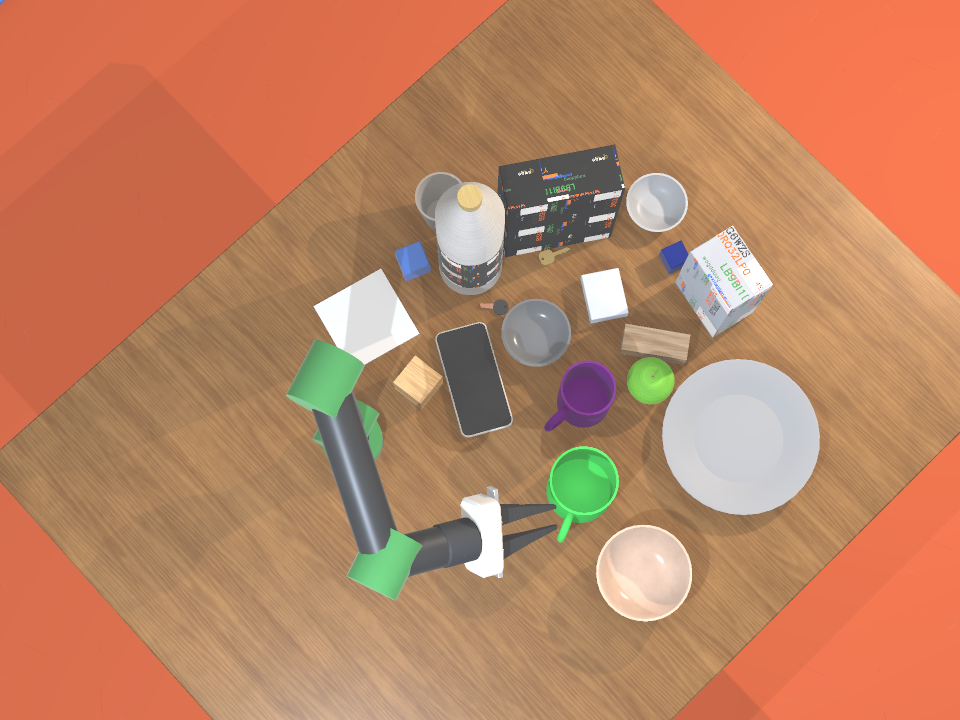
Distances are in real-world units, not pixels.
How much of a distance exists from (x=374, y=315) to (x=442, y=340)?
0.101m

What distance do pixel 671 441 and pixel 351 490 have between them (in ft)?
1.876

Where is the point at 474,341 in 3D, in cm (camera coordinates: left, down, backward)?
(0.8, -2.5, -217.5)

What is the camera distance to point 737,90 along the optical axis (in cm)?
226.0

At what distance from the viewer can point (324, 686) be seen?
2088mm

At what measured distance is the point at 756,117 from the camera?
2252 millimetres

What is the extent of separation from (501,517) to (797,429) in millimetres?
519

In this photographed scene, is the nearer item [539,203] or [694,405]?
[539,203]

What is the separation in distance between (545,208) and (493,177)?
0.234 metres

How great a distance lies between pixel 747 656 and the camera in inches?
109.07

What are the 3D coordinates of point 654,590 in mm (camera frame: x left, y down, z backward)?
(-232, 307, -2110)

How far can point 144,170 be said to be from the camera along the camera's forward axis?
9.677ft

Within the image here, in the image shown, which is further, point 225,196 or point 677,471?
point 225,196

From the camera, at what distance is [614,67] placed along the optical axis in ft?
7.437

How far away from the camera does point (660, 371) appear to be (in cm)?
211.7

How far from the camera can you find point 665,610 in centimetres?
207.8

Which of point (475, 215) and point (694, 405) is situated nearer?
point (475, 215)
